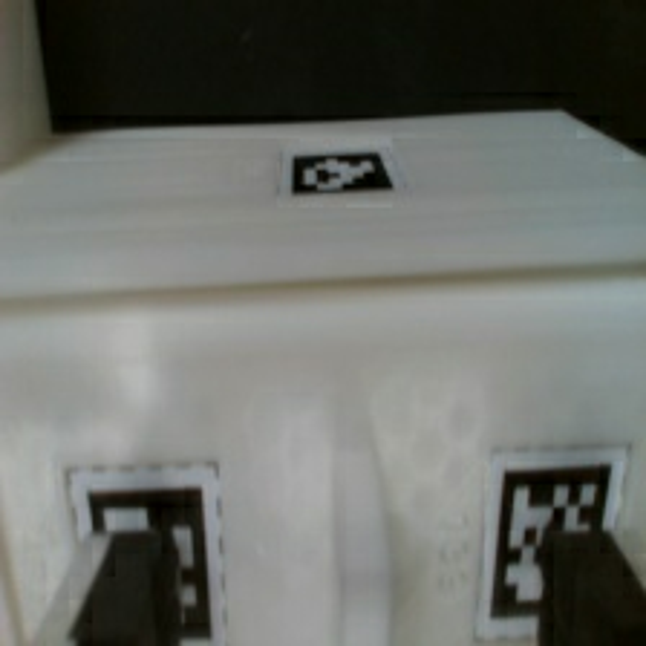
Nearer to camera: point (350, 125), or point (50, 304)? The nearer one is point (50, 304).
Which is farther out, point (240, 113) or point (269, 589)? Point (240, 113) is farther.
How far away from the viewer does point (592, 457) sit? 8.2 cm from the camera.
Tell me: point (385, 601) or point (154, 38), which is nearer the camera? Closer: point (385, 601)
